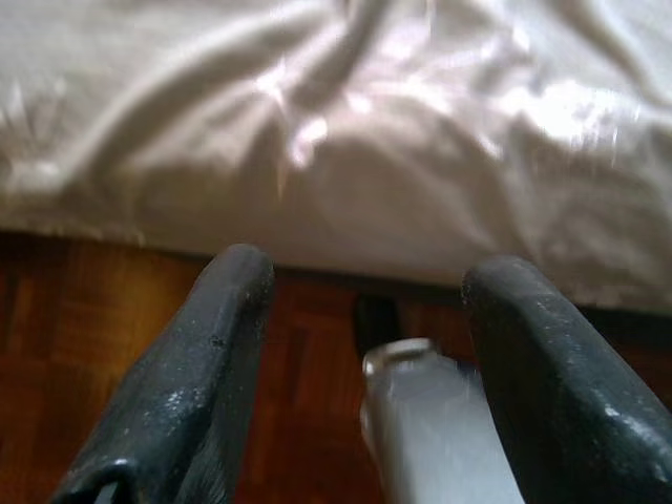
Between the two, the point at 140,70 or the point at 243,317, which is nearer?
the point at 243,317

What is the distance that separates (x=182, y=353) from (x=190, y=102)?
0.221 m

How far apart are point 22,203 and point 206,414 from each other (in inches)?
11.97

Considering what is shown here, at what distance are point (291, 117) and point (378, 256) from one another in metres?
0.110

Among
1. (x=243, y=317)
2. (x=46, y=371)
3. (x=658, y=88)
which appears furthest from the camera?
(x=46, y=371)

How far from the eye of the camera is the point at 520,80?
233mm

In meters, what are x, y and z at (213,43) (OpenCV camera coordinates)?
(-0.072, -0.122, 0.244)

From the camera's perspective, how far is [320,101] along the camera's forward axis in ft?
0.780

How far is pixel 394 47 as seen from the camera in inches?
9.41

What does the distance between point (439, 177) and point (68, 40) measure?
236 millimetres

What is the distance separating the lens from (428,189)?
24.7 centimetres

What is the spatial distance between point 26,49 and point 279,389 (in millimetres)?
602

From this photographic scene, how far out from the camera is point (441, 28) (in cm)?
23.8

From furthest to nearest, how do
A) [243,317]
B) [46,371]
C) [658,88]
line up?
[46,371] > [658,88] > [243,317]

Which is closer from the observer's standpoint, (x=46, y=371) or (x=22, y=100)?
(x=22, y=100)

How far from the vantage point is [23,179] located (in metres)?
0.270

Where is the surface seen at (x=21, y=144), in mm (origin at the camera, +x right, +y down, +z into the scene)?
(-197, -68, 261)

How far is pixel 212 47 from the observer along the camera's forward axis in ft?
0.801

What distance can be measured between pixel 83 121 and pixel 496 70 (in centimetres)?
24.4

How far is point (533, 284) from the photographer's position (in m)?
0.081

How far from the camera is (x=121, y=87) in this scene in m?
0.248

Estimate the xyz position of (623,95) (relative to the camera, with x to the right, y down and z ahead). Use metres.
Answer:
(0.159, -0.088, 0.231)

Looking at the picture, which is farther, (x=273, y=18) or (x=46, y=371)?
(x=46, y=371)
